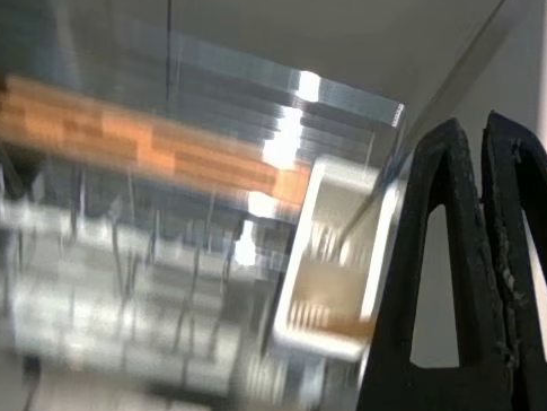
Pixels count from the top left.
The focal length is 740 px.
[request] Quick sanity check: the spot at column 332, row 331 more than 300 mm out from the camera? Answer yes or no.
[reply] Yes.
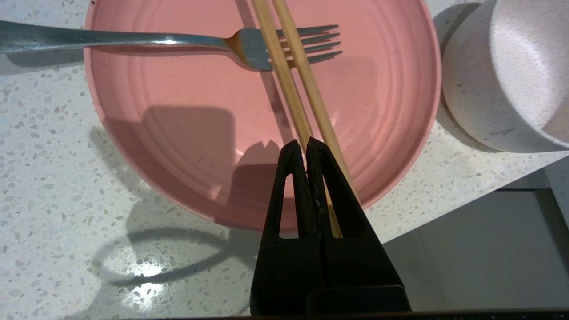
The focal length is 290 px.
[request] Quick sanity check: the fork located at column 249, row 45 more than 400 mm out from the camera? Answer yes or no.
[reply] No.
